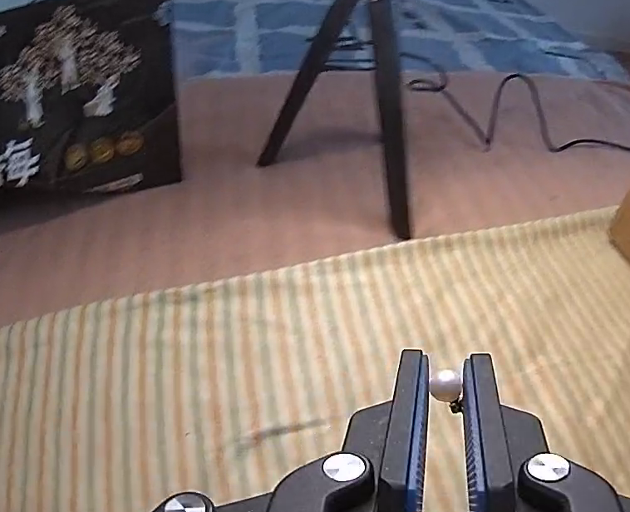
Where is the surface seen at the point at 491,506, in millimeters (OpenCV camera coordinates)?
(26, 40, 71)

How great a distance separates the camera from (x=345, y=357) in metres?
0.26

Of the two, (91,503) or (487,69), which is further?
(487,69)

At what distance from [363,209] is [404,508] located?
0.968 feet

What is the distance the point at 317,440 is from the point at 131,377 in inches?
3.94

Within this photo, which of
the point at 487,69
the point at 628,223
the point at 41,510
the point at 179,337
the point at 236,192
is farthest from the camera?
the point at 487,69

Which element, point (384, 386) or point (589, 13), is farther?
point (589, 13)

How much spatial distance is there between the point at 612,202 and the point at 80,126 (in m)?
0.41

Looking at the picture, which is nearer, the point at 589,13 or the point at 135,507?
the point at 135,507

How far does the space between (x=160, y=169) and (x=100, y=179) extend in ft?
0.15

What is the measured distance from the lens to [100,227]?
332 millimetres

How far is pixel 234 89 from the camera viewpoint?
0.48 meters

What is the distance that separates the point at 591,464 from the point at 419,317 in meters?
0.12

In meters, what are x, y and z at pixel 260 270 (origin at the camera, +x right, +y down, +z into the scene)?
(-0.033, 0.009, 0.310)

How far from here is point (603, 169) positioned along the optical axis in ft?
1.33

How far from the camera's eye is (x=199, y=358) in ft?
0.85

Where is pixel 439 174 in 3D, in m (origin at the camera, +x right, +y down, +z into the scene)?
(0.097, -0.065, 0.391)

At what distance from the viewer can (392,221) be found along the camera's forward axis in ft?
1.13

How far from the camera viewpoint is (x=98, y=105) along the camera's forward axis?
31.1 centimetres

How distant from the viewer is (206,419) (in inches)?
9.25

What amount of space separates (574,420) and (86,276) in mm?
292

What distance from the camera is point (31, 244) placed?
0.32 metres

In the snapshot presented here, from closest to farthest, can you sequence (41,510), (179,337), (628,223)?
(41,510) → (179,337) → (628,223)
